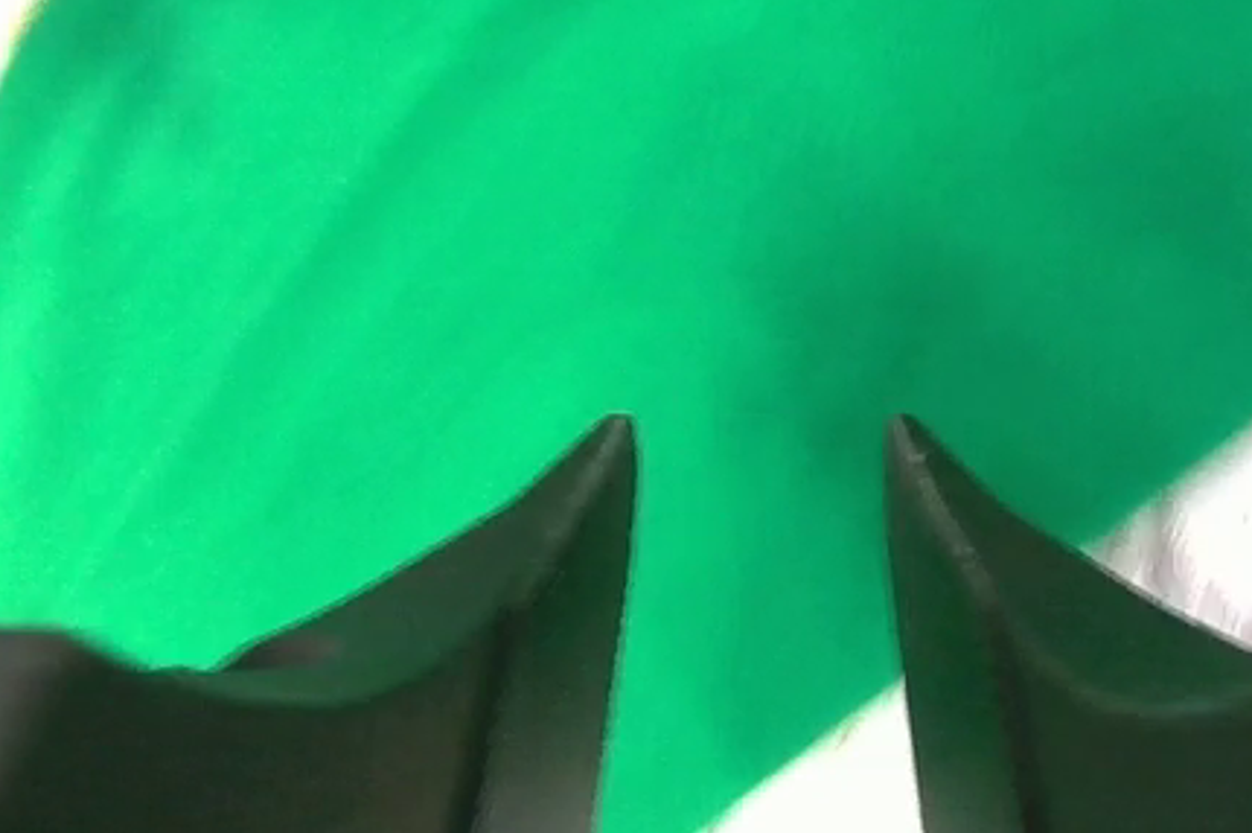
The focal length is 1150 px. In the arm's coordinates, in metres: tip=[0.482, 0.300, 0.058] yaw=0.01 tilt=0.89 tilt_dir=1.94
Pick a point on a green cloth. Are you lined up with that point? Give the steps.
Green cloth: at (755, 16)
Where the gripper would land if it went straight down: (847, 401)
Error right in the picture: about -0.015 m
Error up in the picture: about 0.061 m
Picture right, in the arm's axes = (cos(yaw), sin(yaw)) = (cos(0.01), sin(0.01)) = (1.000, 0.010)
Picture up, in the arm's axes = (-sin(yaw), cos(yaw)) = (-0.010, 1.000)
Move = error right * picture right + error up * picture up = -0.015 * (1.000, 0.010) + 0.061 * (-0.010, 1.000) = (-0.016, 0.061) m
Goal = tip + move = (0.482, 0.300) + (-0.016, 0.061) = (0.466, 0.361) m
Length of the move = sqrt((-0.016)^2 + 0.061^2) = 0.063 m
Lined up (within 0.02 m)? 0.063 >= 0.02, so no
